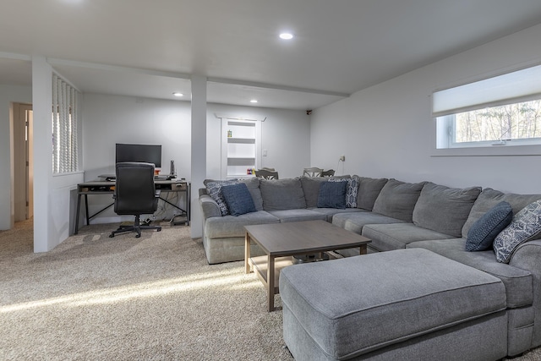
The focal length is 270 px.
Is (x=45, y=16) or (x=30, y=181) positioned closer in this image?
(x=45, y=16)

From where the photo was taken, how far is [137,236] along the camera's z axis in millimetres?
3926

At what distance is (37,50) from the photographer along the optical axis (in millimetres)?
3016

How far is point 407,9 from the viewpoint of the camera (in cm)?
213

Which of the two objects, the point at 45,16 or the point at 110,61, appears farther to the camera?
the point at 110,61

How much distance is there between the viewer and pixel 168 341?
1.65 meters

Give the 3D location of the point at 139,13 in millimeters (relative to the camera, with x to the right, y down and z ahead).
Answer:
(-1090, -1381, 2246)

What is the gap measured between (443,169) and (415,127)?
26.7 inches

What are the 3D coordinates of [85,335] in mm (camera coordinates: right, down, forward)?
(-1167, 977, 1711)

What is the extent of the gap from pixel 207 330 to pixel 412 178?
309 centimetres

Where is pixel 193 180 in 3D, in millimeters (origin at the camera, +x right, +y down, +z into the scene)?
(-1099, 0, 3893)

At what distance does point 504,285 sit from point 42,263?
13.1ft

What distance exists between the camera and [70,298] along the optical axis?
2.17 meters

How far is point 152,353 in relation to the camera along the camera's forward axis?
1.54m

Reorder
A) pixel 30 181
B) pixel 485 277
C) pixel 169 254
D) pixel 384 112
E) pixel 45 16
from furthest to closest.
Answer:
1. pixel 30 181
2. pixel 384 112
3. pixel 169 254
4. pixel 45 16
5. pixel 485 277

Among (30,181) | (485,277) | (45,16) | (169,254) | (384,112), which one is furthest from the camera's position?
(30,181)

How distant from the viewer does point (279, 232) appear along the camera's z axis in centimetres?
250

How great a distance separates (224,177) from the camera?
5.62 metres

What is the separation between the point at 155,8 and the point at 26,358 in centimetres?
249

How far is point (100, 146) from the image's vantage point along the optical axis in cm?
480

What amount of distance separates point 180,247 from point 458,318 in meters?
2.98

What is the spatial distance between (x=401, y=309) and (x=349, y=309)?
26 centimetres

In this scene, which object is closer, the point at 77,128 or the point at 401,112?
the point at 401,112
